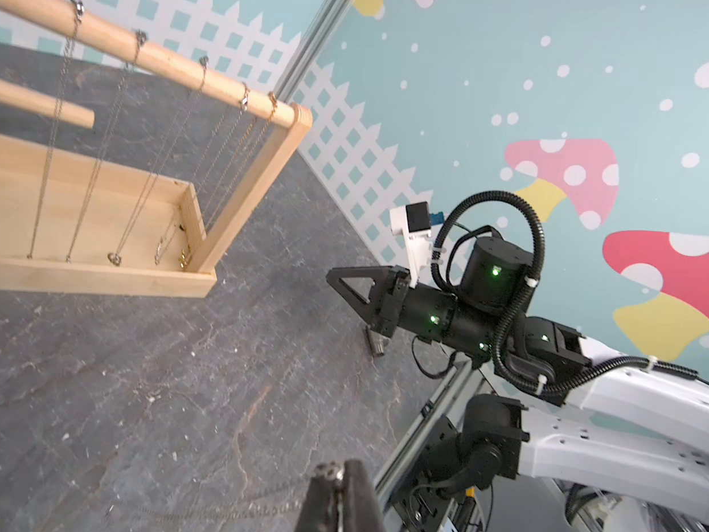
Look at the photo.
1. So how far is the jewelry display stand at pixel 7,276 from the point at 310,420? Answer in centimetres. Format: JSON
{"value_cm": 33.3}
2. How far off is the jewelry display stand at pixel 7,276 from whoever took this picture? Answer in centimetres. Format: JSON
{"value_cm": 31.3}
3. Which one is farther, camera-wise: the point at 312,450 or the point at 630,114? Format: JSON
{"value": "point at 630,114"}
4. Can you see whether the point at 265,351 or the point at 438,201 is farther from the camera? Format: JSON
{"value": "point at 438,201"}
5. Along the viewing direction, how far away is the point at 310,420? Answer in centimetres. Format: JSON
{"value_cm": 46.2}
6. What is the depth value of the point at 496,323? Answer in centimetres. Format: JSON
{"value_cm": 41.2}
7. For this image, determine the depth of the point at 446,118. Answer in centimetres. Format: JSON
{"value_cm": 77.0}
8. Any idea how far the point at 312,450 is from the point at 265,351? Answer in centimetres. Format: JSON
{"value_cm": 12.5}
